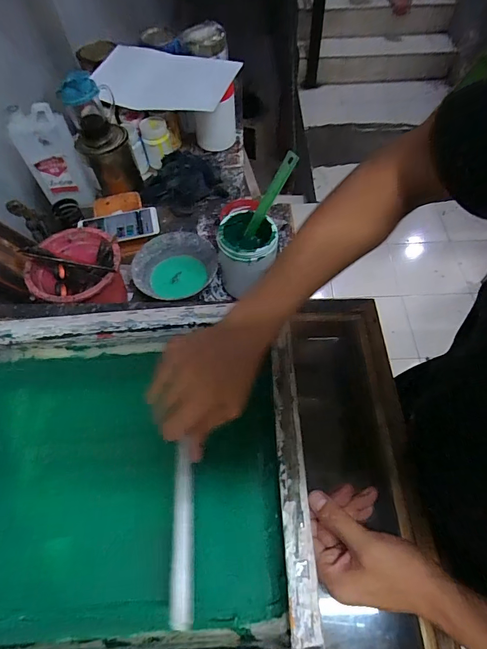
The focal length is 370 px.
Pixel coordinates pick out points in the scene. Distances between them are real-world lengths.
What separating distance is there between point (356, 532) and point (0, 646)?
0.325m

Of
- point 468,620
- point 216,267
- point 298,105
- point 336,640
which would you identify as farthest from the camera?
point 298,105

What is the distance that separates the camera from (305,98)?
2252 millimetres

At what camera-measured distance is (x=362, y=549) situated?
1.012 ft

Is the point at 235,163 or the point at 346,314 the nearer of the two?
the point at 346,314

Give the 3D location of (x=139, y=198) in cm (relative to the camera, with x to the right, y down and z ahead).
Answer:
(-22.7, -27.7, 80.7)

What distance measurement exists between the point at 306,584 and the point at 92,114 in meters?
0.859

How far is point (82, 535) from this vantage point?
0.368 meters

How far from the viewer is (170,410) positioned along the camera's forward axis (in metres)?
0.314

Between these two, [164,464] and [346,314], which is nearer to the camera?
[164,464]

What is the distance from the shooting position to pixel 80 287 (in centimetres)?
67.2

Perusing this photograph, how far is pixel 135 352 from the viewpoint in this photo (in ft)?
1.562

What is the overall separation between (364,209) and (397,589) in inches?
13.16

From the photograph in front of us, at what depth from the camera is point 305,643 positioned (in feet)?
0.920

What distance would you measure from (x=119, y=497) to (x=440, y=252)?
1.675 metres

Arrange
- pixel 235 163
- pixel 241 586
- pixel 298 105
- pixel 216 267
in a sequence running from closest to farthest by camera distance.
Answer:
pixel 241 586 → pixel 216 267 → pixel 235 163 → pixel 298 105

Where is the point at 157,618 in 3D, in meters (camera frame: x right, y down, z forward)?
(-0.076, 0.261, 0.326)

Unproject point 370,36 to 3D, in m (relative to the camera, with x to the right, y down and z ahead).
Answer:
(0.765, -1.741, 2.221)

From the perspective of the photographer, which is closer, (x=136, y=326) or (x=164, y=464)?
(x=164, y=464)

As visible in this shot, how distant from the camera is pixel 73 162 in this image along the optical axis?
76.1 centimetres

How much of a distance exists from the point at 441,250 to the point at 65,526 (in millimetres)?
1726

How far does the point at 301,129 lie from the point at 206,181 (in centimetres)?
162.2

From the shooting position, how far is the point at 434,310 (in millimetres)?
1588
